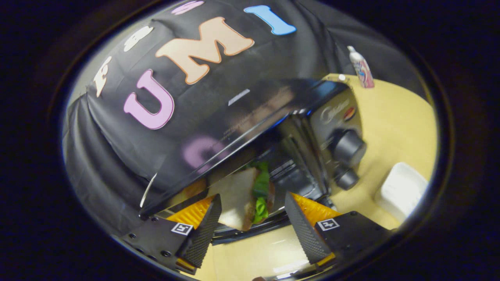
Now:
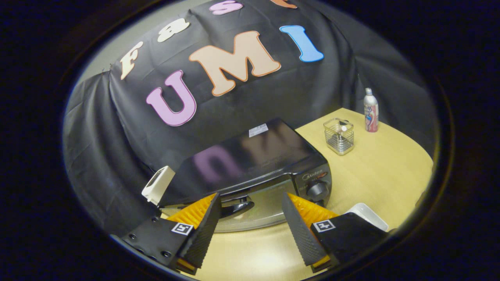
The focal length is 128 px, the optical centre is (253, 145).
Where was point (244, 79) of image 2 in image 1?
[218, 60]
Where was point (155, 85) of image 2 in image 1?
[129, 91]
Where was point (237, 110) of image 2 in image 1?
[218, 94]
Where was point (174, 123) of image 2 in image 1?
[156, 125]
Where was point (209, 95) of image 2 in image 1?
[184, 86]
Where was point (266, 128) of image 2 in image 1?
[247, 92]
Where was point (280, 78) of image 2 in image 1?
[256, 53]
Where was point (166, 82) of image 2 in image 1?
[138, 85]
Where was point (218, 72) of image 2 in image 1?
[188, 60]
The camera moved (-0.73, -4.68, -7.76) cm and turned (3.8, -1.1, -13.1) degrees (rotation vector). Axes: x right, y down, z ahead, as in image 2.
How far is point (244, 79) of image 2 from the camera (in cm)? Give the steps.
Same point in image 1: (218, 60)
Lens distortion: too large to triangulate
Depth ≈ 49.8 cm
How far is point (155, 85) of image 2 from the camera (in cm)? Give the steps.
Same point in image 1: (129, 91)
Lens distortion: too large to triangulate
Depth ≈ 45.9 cm
